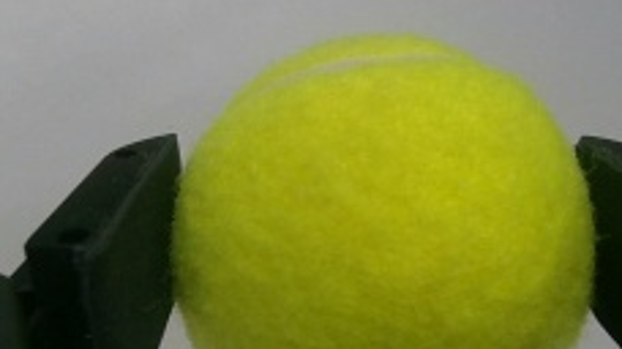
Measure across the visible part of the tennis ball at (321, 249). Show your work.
True size ≈ 6.6 cm
Endpoints: (175, 249), (593, 249)
Size in the image = 593 - 175 = 418 px
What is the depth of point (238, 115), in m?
0.093
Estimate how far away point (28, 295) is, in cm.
7.8
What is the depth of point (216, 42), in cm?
21.7
